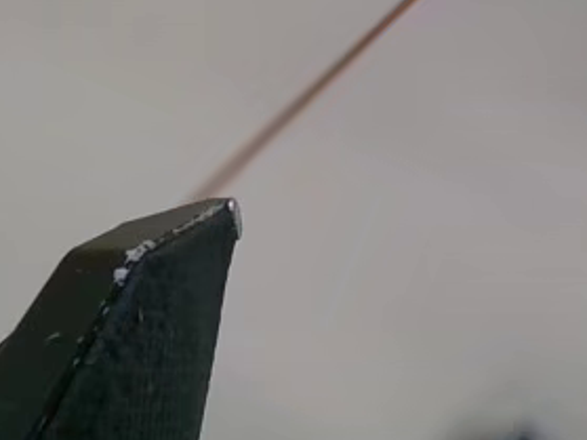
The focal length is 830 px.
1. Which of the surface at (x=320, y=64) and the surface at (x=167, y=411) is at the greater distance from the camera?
the surface at (x=320, y=64)
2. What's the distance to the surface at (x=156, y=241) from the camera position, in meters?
around 0.083 m
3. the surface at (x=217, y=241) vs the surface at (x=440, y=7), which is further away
the surface at (x=440, y=7)
